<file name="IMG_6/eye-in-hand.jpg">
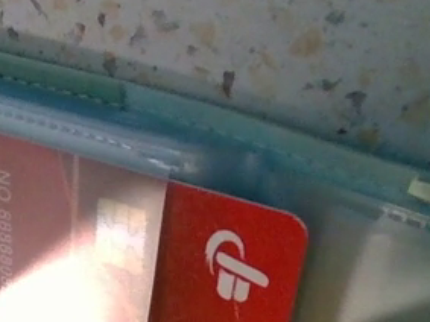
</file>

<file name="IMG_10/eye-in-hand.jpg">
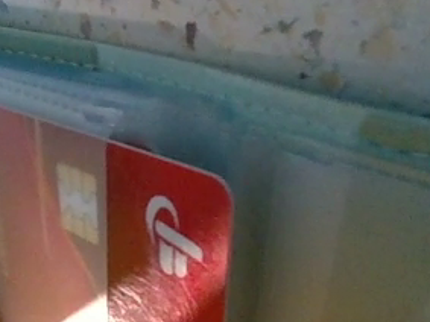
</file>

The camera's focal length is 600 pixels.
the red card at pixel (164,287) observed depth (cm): 8
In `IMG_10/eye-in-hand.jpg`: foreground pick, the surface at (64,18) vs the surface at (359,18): surface at (359,18)
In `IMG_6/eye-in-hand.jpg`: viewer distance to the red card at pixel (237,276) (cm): 8
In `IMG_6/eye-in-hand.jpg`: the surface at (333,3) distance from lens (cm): 8
